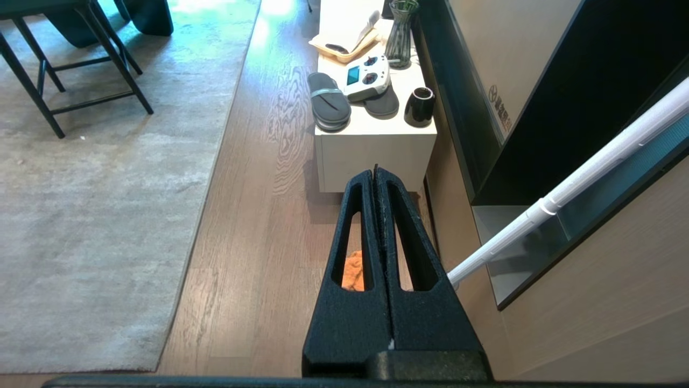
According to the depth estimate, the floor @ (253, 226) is 134 centimeters from the camera.
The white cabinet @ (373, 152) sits 115 centimeters from the camera.
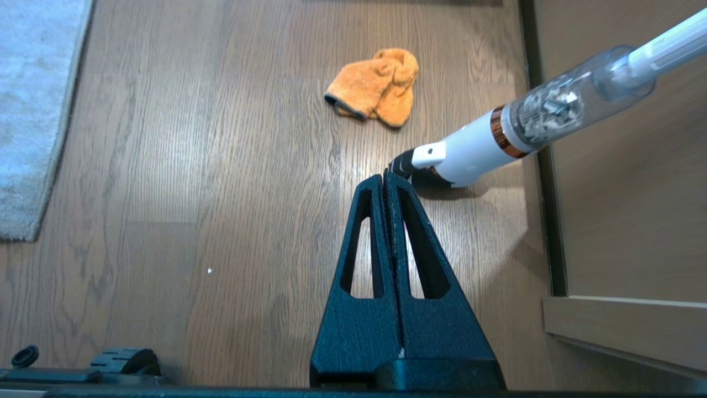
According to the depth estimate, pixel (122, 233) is 63 centimeters from the camera.
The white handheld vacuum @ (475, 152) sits 49 centimeters from the camera.
